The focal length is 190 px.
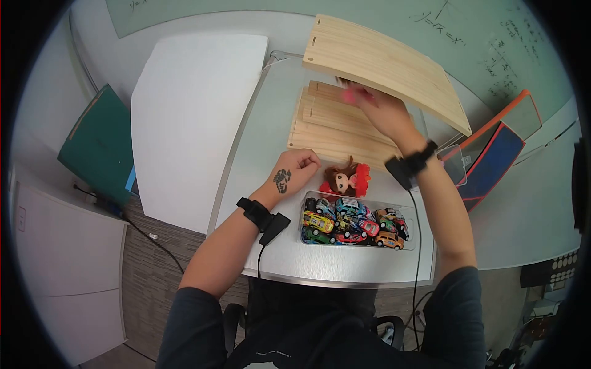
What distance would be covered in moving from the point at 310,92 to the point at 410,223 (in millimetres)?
377

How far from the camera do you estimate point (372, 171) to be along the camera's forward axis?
445mm

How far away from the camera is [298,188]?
0.352 meters

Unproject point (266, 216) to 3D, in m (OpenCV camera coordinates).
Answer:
(-0.058, 0.056, 0.344)

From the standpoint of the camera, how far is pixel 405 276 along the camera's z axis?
14.80 inches

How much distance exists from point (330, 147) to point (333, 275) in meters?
0.290

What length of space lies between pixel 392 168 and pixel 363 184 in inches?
3.04

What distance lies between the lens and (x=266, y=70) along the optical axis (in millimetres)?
508

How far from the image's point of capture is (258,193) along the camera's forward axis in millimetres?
347

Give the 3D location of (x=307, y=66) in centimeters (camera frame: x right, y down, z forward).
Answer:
(1.3, -15.6, 21.1)

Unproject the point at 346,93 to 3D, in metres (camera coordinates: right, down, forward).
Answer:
(0.100, -0.192, 0.352)

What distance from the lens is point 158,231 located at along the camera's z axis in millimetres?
889

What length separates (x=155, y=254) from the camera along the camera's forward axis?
846mm

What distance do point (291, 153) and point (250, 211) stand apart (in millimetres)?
131

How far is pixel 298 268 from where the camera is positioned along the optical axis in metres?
0.362

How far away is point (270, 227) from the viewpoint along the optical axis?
1.126 feet
